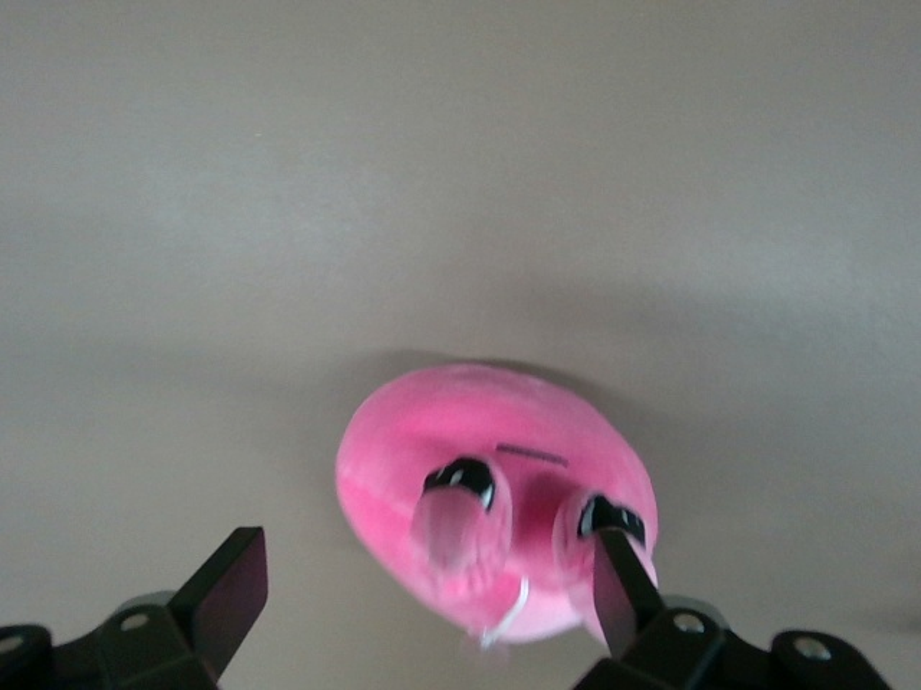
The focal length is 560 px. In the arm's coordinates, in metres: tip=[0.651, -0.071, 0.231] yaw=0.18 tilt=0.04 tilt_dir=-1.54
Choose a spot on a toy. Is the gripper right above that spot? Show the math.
Toy: at (490, 476)
Going straight down, the gripper lands at: (441, 476)
Offset right in the picture ≈ 0.020 m
Offset up in the picture ≈ -0.002 m
Picture right, in the arm's axes = (cos(yaw), sin(yaw)) = (cos(0.18), sin(0.18)) = (0.984, 0.179)
Picture up, in the arm's axes = (-sin(yaw), cos(yaw)) = (-0.179, 0.984)
Move = offset right * picture right + offset up * picture up = 0.020 * (0.984, 0.179) + (-0.002) * (-0.179, 0.984) = (0.020, 0.002) m
New position = tip + move = (0.651, -0.071) + (0.020, 0.002) = (0.671, -0.069) m
Length of the move = sqrt(0.020^2 + 0.002^2) = 0.02010 m
Lined up (within 0.02 m)? 0.02010 >= 0.02, so no
